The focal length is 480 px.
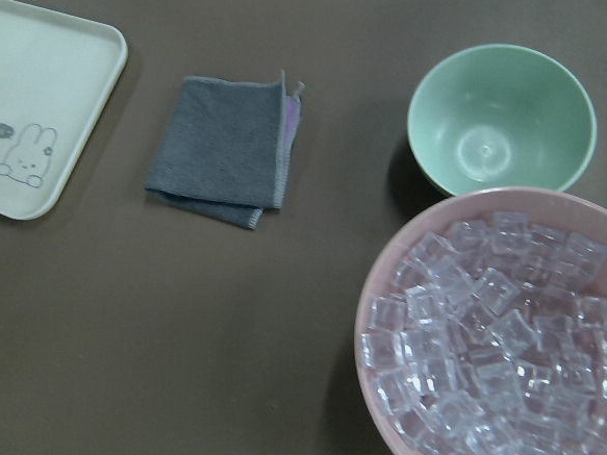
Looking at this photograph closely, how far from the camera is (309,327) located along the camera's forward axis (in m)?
0.402

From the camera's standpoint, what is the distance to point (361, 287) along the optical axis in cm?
40.4

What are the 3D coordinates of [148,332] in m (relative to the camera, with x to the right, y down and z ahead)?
(-0.136, 0.092, 0.421)

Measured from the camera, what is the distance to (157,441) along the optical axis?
0.395 meters

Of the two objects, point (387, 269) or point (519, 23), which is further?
point (519, 23)

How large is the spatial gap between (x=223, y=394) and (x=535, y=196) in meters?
0.283

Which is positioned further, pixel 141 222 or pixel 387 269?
pixel 141 222

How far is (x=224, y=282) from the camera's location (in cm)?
42.3

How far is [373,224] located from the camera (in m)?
0.417

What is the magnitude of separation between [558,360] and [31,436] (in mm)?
430

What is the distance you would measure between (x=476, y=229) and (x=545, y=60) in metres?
0.149

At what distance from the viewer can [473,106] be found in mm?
419

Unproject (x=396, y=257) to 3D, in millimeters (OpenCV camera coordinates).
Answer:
(64, 21, 335)

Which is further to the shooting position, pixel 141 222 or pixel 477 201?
pixel 141 222

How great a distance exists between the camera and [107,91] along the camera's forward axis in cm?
48.6

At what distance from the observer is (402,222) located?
16.27 inches

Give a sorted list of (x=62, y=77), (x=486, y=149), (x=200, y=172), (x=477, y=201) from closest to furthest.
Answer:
1. (x=477, y=201)
2. (x=486, y=149)
3. (x=200, y=172)
4. (x=62, y=77)

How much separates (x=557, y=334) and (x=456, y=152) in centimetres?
16.7

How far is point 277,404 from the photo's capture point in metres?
0.389

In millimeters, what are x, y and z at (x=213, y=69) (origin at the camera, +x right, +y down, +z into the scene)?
(-90, -159, 483)

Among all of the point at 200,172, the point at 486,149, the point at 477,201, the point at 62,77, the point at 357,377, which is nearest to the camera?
the point at 477,201

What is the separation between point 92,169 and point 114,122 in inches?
2.07

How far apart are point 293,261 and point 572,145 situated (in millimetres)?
240
